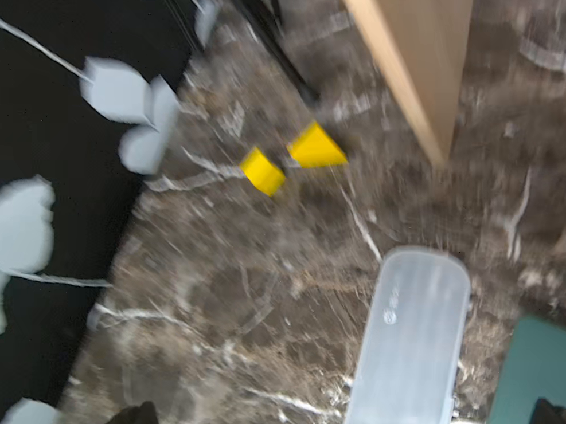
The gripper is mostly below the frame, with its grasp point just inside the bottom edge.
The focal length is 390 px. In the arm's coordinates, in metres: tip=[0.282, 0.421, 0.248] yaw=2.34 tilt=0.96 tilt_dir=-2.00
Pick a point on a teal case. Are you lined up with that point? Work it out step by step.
Teal case: pixel (559, 367)
Going straight down, the gripper lands at: (486, 397)
Gap right in the image ~ 0.051 m
Gap up in the image ~ 0.018 m
Image right, in the arm's axes = (cos(yaw), sin(yaw)) = (cos(2.34), sin(2.34)) = (-0.696, 0.718)
Image up, in the arm's axes = (-sin(yaw), cos(yaw)) = (-0.718, -0.696)
Move = gap right * image right + gap up * image up = 0.051 * (-0.696, 0.718) + 0.018 * (-0.718, -0.696) = (-0.048, 0.024) m
Target = tip + move = (0.282, 0.421) + (-0.048, 0.024) = (0.234, 0.445) m
Length of the move = sqrt((-0.048)**2 + 0.024**2) = 0.054 m
Lined up (within 0.02 m)? 0.054 >= 0.02, so no
